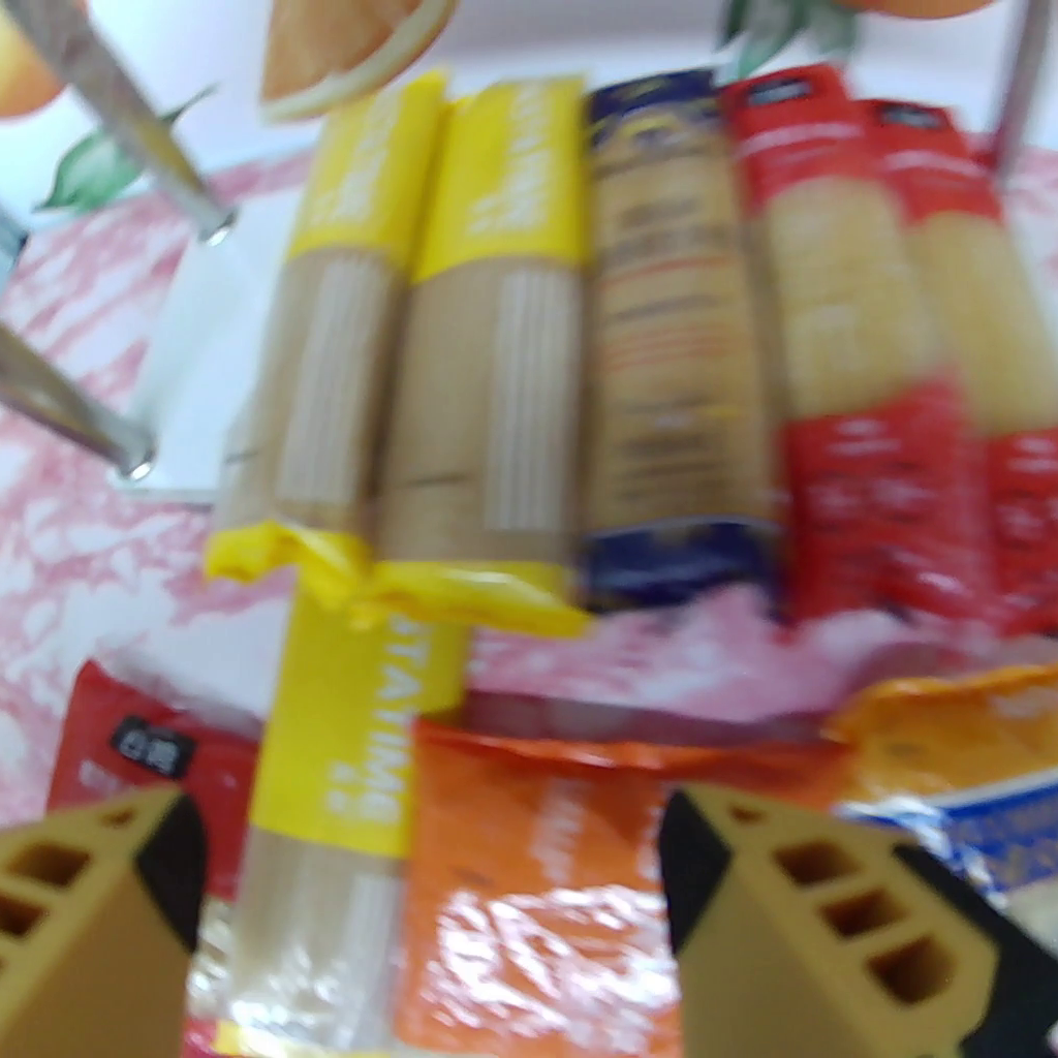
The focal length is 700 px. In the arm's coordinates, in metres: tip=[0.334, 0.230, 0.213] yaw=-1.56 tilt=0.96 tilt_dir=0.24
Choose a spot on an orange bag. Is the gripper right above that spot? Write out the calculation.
Orange bag: at (535, 890)
Spot straight below the gripper: (575, 817)
Error right in the picture ≈ -0.015 m
Error up in the picture ≈ -0.029 m
Picture right, in the arm's axes = (cos(yaw), sin(yaw)) = (cos(-1.56), sin(-1.56)) = (0.011, -1.000)
Picture up, in the arm's axes = (-sin(yaw), cos(yaw)) = (1.000, 0.011)
Move = error right × picture right + error up × picture up = -0.015 × (0.011, -1.000) + (-0.029) × (1.000, 0.011) = (-0.029, 0.015) m
Target = tip + move = (0.334, 0.230) + (-0.029, 0.015) = (0.305, 0.245) m
Distance to move = √((-0.029)² + 0.015²) = 0.033 m
Lined up (within 0.02 m)? 0.033 ≥ 0.02, so no
